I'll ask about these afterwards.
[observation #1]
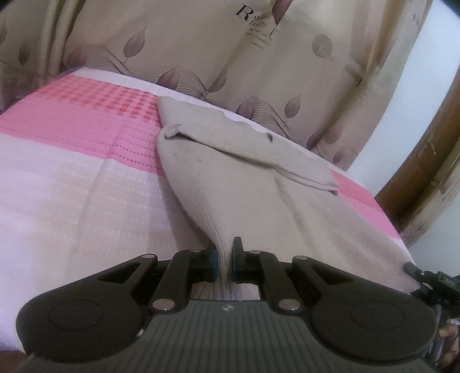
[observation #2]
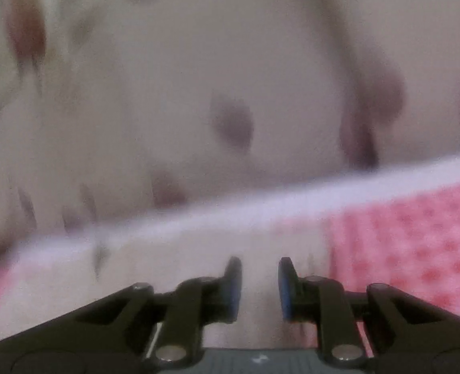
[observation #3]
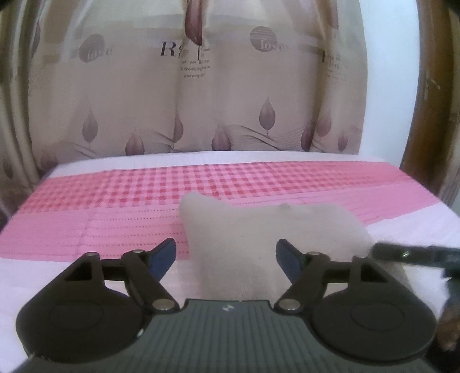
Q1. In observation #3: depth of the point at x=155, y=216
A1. 33.5 cm

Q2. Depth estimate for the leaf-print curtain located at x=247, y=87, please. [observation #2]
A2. 32.0 cm

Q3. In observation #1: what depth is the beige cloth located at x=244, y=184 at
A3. 31.2 cm

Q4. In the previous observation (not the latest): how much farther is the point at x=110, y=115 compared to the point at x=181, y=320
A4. 30.6 cm

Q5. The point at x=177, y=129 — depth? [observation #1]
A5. 32.3 cm

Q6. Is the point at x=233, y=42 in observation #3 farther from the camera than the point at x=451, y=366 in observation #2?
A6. Yes

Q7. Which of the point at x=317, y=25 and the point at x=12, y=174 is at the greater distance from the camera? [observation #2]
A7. The point at x=12, y=174

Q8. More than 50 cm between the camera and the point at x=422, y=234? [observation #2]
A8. No

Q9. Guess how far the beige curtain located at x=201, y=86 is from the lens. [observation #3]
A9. 49.0 cm

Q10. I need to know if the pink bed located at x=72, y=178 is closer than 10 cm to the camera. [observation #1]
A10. No

